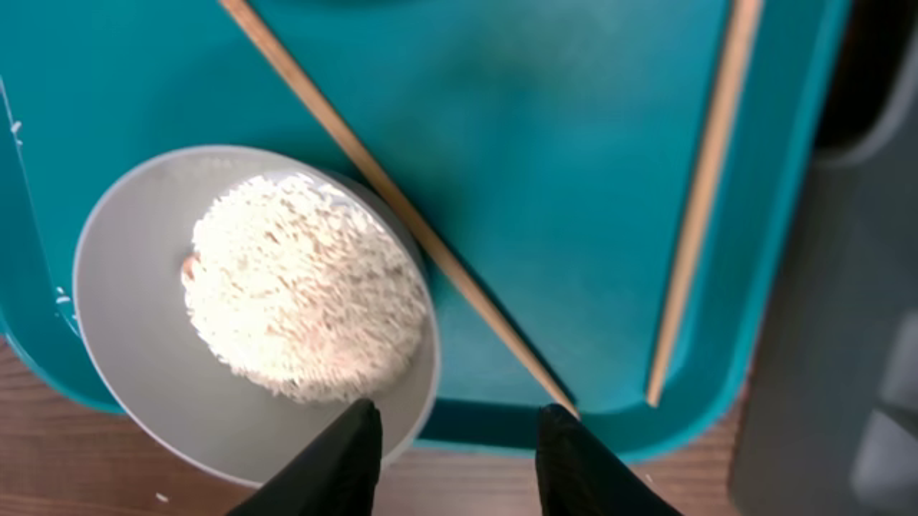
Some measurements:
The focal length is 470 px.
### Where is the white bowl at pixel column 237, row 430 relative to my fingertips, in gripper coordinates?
Left: 0.085 meters, down: 0.066 meters, forward: 0.060 meters.

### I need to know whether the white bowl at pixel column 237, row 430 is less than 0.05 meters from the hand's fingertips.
No.

